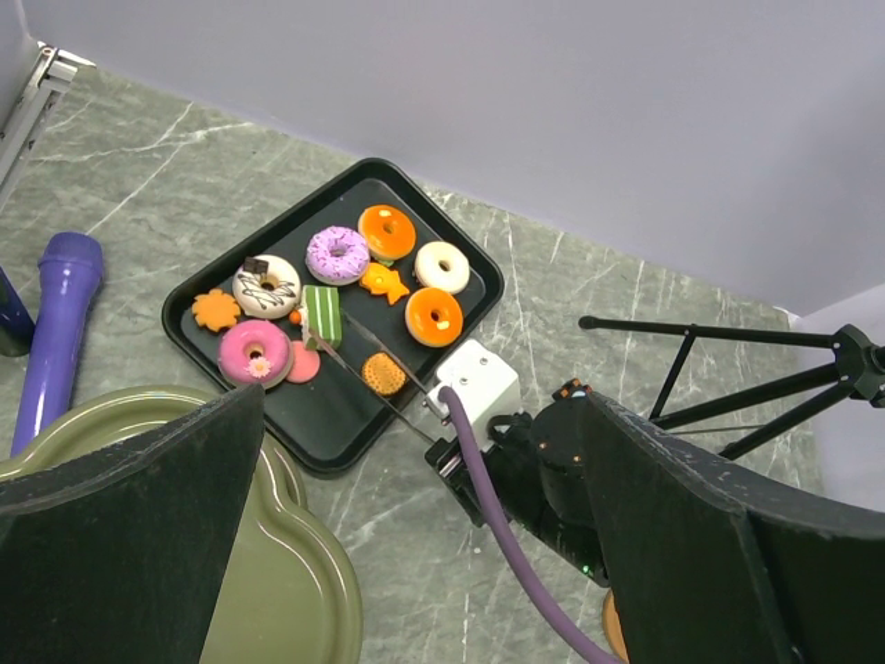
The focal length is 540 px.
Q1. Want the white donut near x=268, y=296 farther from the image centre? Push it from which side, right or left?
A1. right

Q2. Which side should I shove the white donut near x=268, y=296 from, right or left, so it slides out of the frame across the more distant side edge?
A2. left

